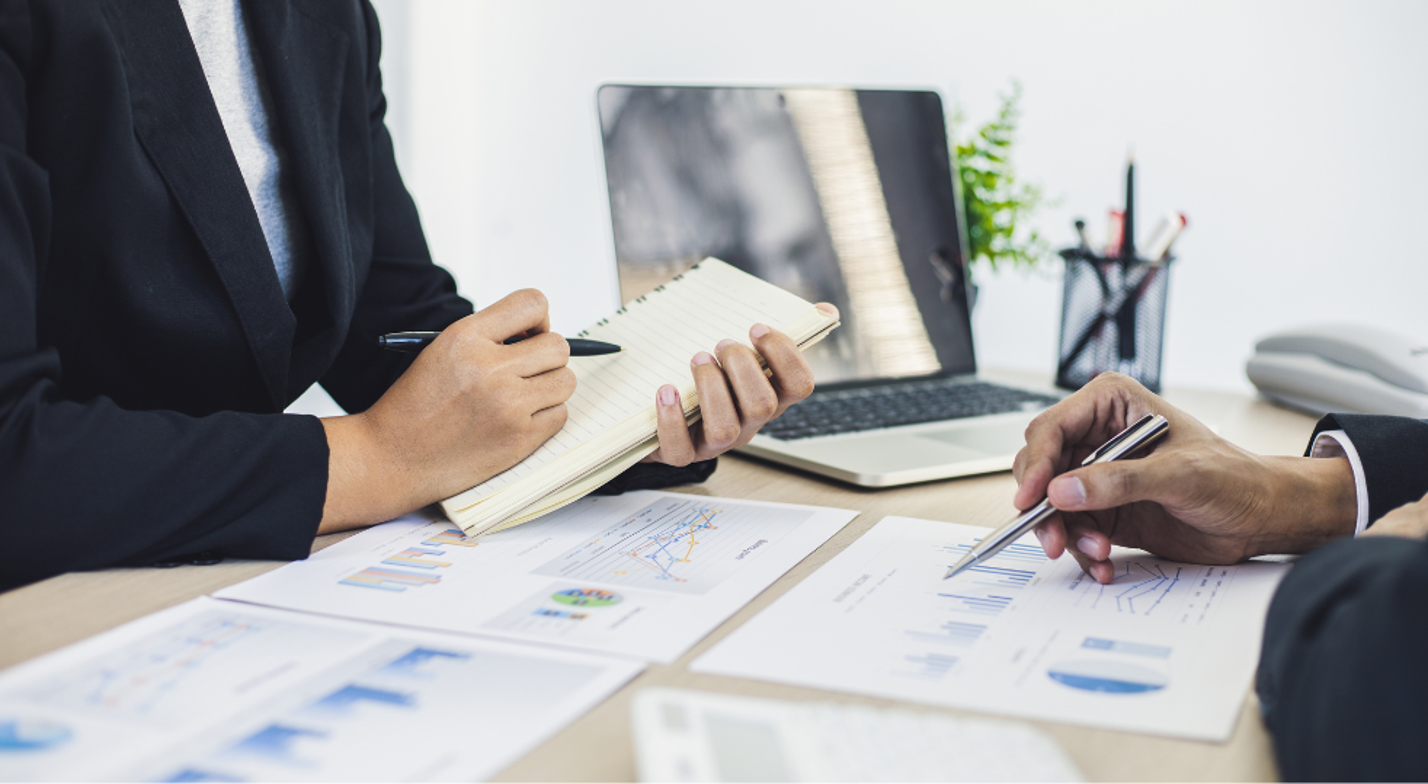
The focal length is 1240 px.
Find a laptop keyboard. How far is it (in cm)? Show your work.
Pixel: (897, 408)
Edge pixels: (761, 431), (1055, 399)
Span in pixels = √((1055 − 761)² + (431 − 399)²) = 296 px
Actual span ≈ 19.3 cm
Depth = focal length × actual span ÷ span in pixels = 1240 × 19.3 ÷ 296 = 80.9 cm
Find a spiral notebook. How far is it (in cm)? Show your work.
Pixel: (634, 387)
Edge pixels: (466, 530), (765, 282)
Span in pixels = √((765 − 466)² + (530 − 282)²) = 388 px
Actual span ≈ 19.2 cm
Depth = focal length × actual span ÷ span in pixels = 1240 × 19.2 ÷ 388 = 61.4 cm
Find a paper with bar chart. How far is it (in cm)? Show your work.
Pixel: (562, 570)
Edge pixels: (221, 597), (854, 514)
Span in pixels = √((854 − 221)² + (597 − 514)²) = 638 px
Actual span ≈ 26.6 cm
Depth = focal length × actual span ÷ span in pixels = 1240 × 26.6 ÷ 638 = 51.7 cm
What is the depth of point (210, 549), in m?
0.52
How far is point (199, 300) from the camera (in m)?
0.62
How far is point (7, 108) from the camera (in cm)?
51.8
